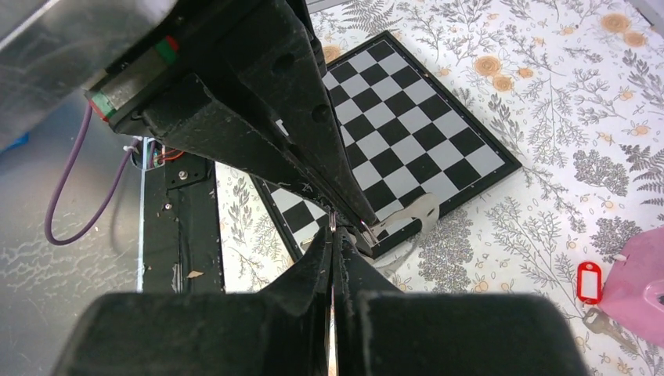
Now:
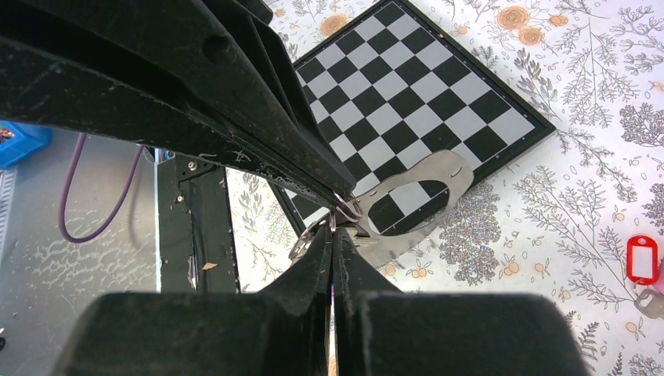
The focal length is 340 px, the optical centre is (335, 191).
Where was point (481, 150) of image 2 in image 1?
[459, 179]
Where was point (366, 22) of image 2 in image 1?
[359, 55]
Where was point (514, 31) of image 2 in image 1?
[488, 78]
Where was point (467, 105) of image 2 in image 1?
[447, 138]
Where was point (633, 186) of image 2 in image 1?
[583, 219]
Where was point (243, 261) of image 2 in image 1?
[230, 271]
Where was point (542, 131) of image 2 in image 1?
[510, 166]
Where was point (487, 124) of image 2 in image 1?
[464, 157]
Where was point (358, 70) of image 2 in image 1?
[350, 98]
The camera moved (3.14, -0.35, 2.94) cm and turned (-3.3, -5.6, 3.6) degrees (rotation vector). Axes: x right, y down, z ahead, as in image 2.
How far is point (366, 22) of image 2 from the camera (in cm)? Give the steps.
Match in image 1: (359, 55)
Lens distortion: small
Corrected for the turn = (359, 55) rotated by (3.3, 5.6, -3.6) degrees = (384, 28)
Disparity in x = 384 − 366 = 18 px
Pixels from centre = 384 − 335 = 49 px
Depth = (focal length × move right − pixels from centre × move ahead) ÷ disparity = (340 × 3.14 − 49 × 2.94) ÷ 18 = (1067.6 − 144.06) ÷ 18 = 923.54 ÷ 18 = 51.3 cm
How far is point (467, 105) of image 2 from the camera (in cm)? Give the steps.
Match in image 1: (447, 138)
Lens distortion: small
Corrected for the turn = (447, 138) rotated by (3.3, 5.6, -3.6) degrees = (482, 107)
Disparity in x = 482 − 467 = 15 px
Pixels from centre = 482 − 335 = 147 px
Depth = (focal length × move right − pixels from centre × move ahead) ÷ disparity = (340 × 3.14 − 147 × 2.94) ÷ 15 = (1067.6 − 432.18) ÷ 15 = 635.42 ÷ 15 = 42.4 cm
